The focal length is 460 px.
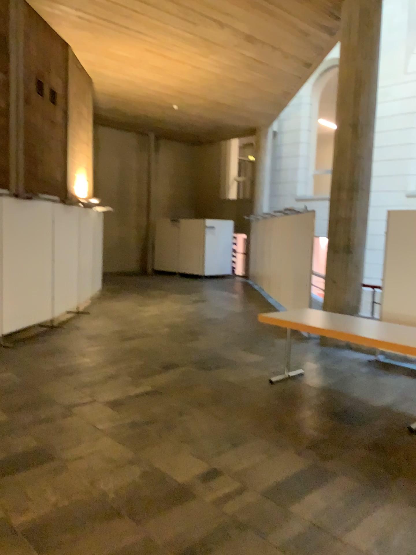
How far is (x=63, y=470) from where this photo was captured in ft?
9.90

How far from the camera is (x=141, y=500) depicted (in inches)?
107

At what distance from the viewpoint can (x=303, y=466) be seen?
3197 mm

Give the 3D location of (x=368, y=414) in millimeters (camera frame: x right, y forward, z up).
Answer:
(1466, 4195, -1297)

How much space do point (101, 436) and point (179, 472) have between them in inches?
31.5

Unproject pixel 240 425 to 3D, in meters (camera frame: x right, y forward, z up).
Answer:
(0.28, 3.82, -1.27)

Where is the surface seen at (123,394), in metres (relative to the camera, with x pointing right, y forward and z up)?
(-0.79, 4.38, -1.17)

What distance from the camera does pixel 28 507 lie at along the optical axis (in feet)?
8.56

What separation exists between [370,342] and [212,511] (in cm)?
212

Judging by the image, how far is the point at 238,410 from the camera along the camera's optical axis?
4.14 metres

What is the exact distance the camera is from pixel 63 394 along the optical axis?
14.2 ft

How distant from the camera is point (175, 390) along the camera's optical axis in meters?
4.54

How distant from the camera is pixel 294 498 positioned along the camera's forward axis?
2801 mm

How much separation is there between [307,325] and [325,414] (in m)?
0.87

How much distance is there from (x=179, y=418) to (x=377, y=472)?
1.58 m

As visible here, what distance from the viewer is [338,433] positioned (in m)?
3.74
